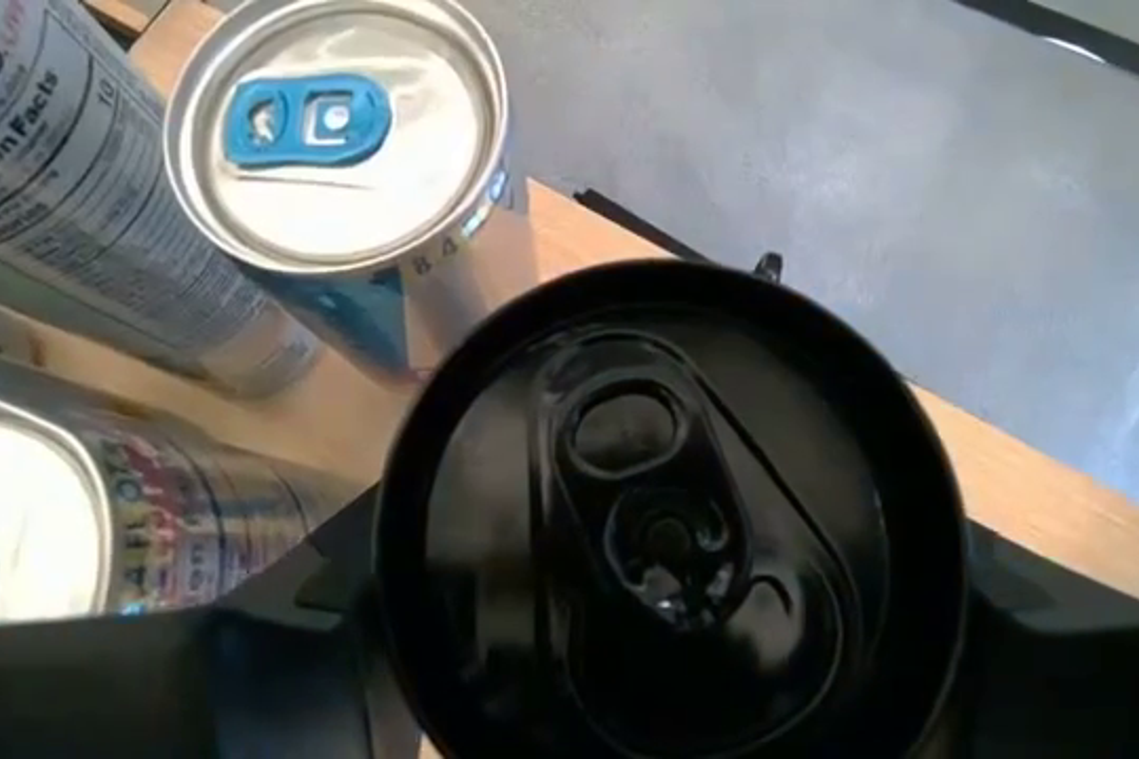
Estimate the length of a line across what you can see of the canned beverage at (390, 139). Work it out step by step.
Physical size ~ 5.1 cm
Edge pixels: (254, 275), (490, 40)
Apparent size = sqrt((490 - 254)**2 + (275 - 40)**2) = 333 px
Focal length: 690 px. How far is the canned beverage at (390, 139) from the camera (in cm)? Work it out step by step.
Depth = focal length * physical size / apparent size = 690 * 5.1 / 333 = 10.6 cm
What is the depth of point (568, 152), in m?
1.14
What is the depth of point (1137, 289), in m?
1.02
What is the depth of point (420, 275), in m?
0.10
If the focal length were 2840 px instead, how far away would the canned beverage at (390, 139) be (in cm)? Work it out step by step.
Depth = focal length * physical size / apparent size = 2840 * 5.1 / 333 = 43.5 cm
